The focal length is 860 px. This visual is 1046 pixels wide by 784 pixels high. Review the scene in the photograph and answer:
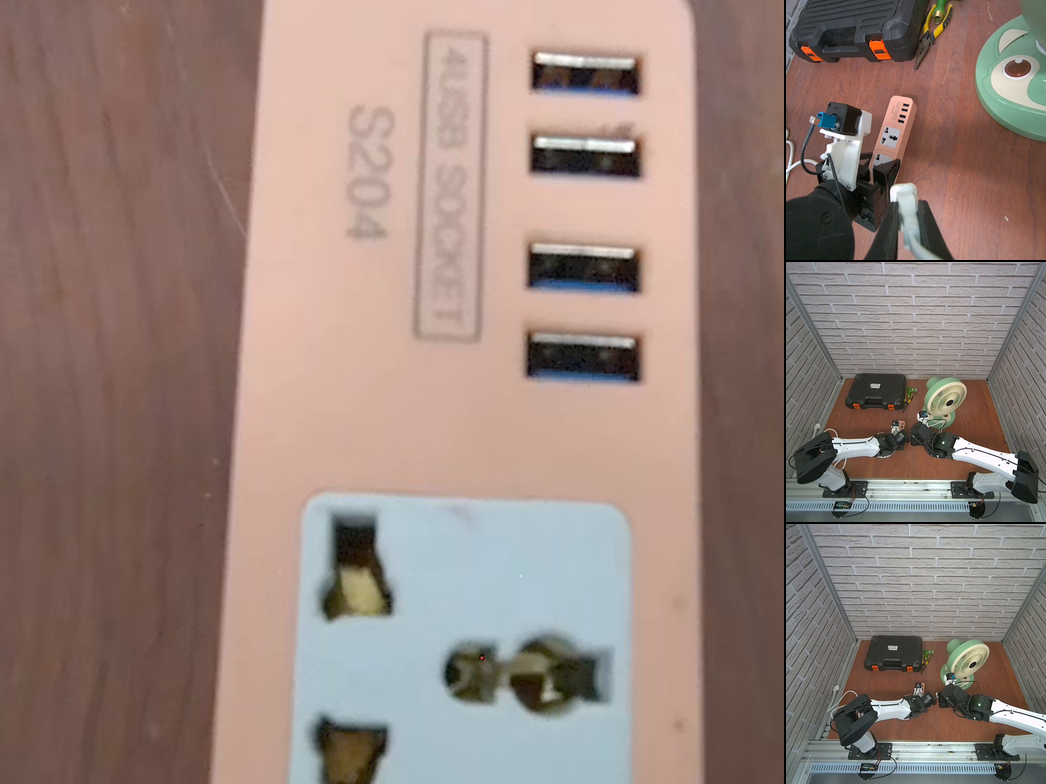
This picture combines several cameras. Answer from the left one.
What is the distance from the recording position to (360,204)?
0.09 m

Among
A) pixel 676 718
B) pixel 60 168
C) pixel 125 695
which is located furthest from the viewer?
pixel 60 168

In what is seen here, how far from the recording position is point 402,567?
7.4 cm

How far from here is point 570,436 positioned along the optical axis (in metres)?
0.08

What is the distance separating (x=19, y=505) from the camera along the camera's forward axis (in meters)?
0.12

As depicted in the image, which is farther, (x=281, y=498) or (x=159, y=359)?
(x=159, y=359)

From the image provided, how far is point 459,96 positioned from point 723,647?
0.07 m

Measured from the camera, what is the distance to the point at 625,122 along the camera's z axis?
0.293 feet

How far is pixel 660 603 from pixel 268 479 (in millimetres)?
36

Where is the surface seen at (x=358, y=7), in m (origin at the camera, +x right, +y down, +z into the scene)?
(-0.003, -0.035, 0.093)

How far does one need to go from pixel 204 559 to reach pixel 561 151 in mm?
66

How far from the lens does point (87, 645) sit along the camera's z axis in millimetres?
113

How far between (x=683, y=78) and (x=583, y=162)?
1.4cm

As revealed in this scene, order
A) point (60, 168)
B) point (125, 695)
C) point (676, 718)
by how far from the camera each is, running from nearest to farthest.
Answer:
point (676, 718), point (125, 695), point (60, 168)

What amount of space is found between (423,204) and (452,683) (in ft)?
0.14

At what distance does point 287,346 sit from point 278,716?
0.03 m

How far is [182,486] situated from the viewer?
0.390 ft

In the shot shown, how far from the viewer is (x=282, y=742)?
0.228 ft

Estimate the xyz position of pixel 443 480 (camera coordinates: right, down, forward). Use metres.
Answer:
(0.005, 0.008, 0.077)

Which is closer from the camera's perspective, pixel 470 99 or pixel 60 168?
pixel 470 99

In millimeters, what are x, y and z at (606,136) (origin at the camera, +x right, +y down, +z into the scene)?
(22, -23, 89)

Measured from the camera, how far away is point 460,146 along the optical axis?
0.09m

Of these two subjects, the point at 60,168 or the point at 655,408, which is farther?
the point at 60,168
